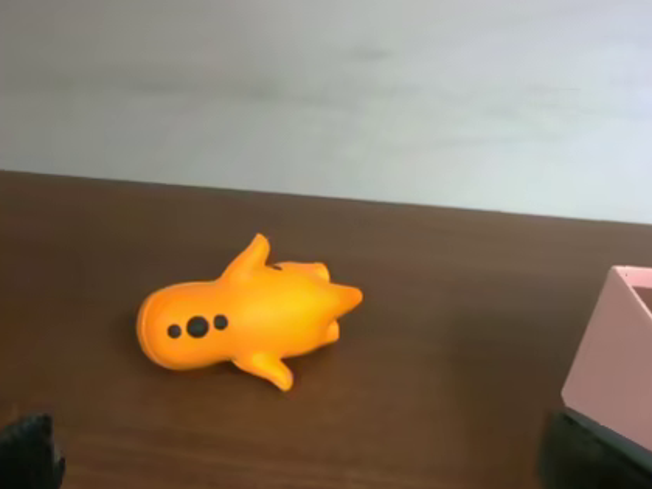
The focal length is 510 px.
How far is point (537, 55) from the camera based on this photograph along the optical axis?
1.740 ft

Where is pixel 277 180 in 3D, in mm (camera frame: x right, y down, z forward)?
(-61, -79, 627)

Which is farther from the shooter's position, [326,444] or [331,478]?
[326,444]

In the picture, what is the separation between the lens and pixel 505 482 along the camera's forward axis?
0.28 meters

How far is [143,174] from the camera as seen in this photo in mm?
643

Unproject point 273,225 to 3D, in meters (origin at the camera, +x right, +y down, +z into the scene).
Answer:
(-0.058, -0.020, 0.553)

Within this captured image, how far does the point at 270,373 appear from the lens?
32.9cm

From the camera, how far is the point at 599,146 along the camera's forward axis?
22.34 inches

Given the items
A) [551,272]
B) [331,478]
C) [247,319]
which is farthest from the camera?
[551,272]

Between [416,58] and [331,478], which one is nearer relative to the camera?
[331,478]

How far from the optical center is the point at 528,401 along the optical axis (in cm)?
33.7

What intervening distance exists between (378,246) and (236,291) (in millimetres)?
229

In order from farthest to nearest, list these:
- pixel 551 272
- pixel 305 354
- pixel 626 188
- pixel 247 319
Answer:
1. pixel 626 188
2. pixel 551 272
3. pixel 305 354
4. pixel 247 319

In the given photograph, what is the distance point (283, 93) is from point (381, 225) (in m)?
0.19

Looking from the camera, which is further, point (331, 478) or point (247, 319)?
point (247, 319)

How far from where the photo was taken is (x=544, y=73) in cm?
53.8

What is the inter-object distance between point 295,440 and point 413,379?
0.10 metres

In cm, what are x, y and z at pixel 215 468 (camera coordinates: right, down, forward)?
(-6.2, 12.5, 27.5)

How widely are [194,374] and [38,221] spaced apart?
0.32 m

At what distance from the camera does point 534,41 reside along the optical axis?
525 mm

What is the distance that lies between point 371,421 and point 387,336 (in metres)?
0.09

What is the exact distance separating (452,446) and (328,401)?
80 millimetres

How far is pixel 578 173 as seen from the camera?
22.96 inches
